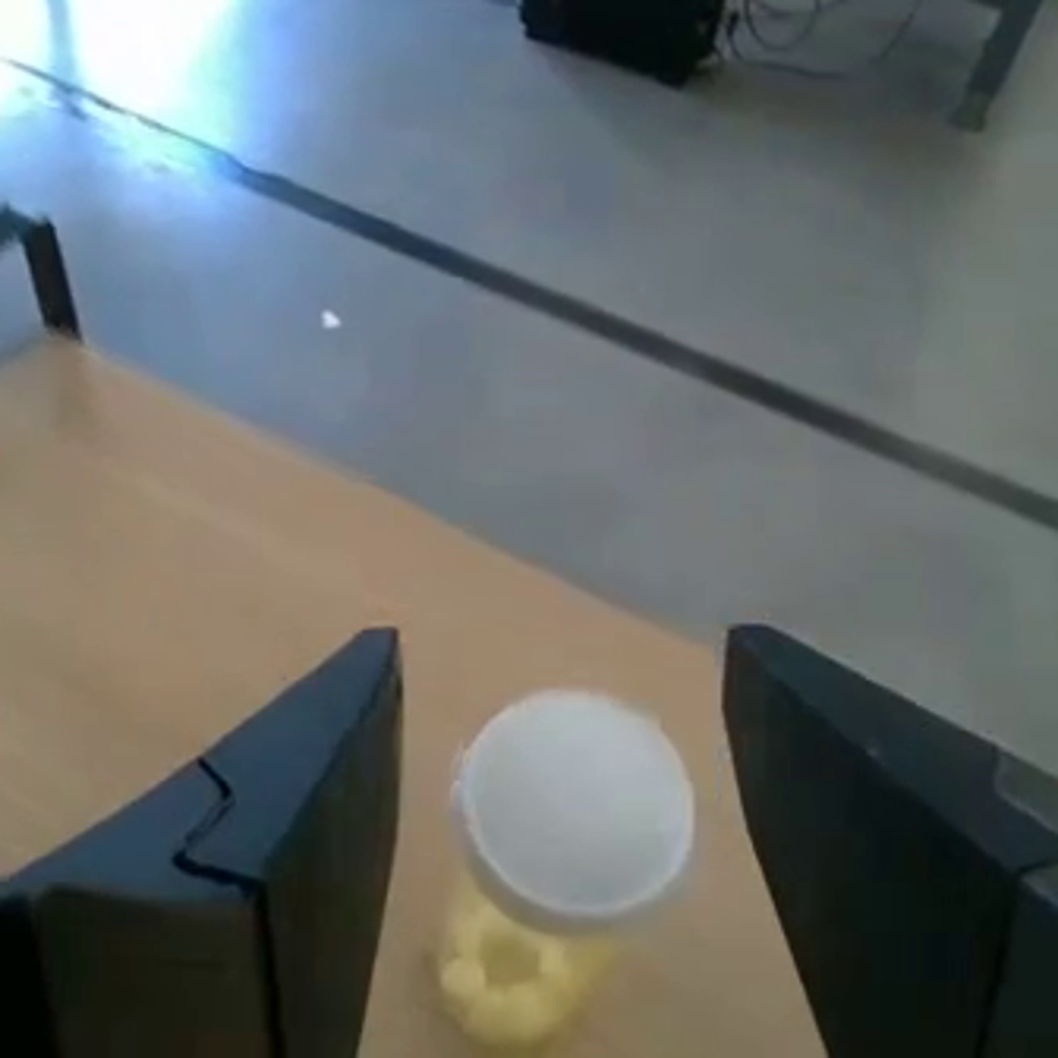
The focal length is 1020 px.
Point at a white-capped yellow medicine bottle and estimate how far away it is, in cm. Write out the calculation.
Location: (571, 801)
Edges: (467, 862), (674, 882)
Apparent size = √((674 - 467)² + (882 - 862)²) = 208 px
Physical size ≈ 2.2 cm
Distance from the camera = focal length · physical size / apparent size = 1020 · 2.2 / 208 = 10.8 cm
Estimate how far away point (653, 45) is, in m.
2.62
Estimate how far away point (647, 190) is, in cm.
225.2
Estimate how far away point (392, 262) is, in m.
1.98
